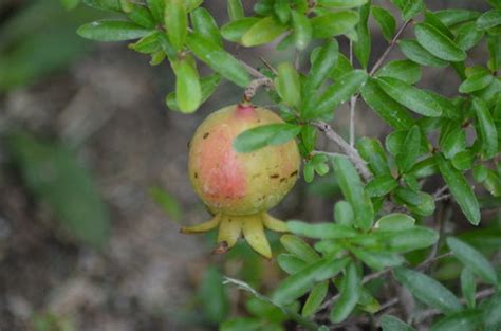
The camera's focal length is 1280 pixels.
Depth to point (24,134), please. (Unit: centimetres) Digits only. 84.0
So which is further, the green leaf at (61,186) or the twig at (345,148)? green leaf
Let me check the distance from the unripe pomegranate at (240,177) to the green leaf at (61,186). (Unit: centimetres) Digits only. 34.4
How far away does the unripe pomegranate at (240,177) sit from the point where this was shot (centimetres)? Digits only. 48.5
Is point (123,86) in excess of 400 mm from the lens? Yes
